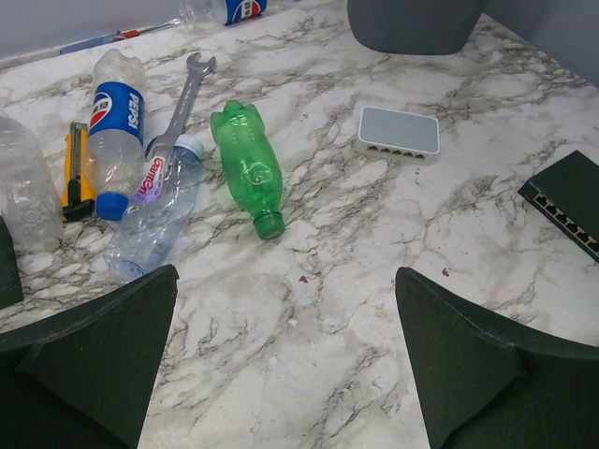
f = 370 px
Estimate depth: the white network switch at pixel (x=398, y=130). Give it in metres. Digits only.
0.470
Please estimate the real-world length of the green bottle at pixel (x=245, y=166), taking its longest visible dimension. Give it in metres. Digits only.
0.161
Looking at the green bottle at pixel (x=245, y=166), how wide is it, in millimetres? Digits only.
59
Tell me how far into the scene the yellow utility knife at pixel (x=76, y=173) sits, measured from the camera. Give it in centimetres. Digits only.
41.0
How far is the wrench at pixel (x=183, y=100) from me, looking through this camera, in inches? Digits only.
19.8
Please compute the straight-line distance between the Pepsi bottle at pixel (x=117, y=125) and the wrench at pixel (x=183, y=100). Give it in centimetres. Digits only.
12.6
